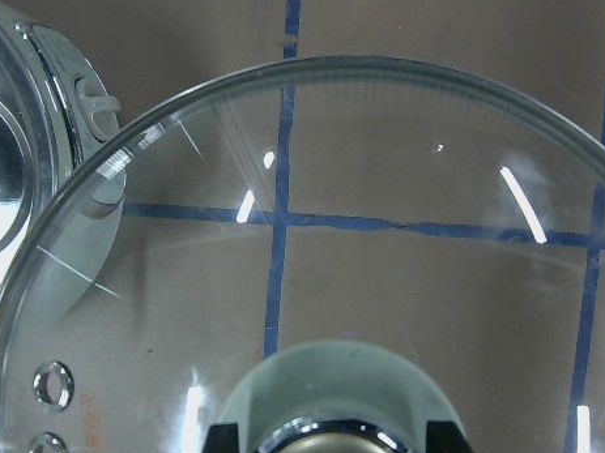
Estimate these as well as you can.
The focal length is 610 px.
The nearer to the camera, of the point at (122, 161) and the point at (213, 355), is the point at (122, 161).
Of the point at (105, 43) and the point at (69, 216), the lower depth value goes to the point at (69, 216).
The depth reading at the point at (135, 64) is 45 centimeters.
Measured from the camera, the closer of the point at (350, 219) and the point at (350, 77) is the point at (350, 77).
